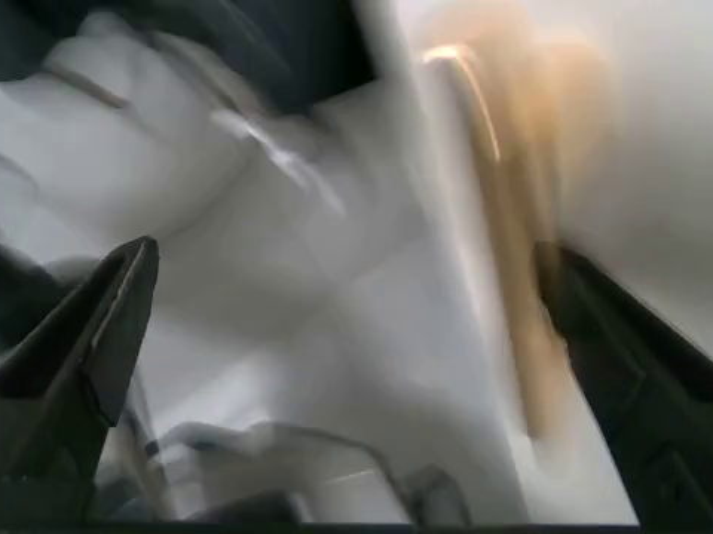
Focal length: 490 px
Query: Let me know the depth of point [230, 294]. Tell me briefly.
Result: About 30.8 inches.
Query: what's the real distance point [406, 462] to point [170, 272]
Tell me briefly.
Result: Just about 17.8 inches.
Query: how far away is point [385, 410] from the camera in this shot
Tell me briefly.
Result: The depth is 31.2 inches.
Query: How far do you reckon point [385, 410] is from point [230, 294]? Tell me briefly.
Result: approx 12.3 inches
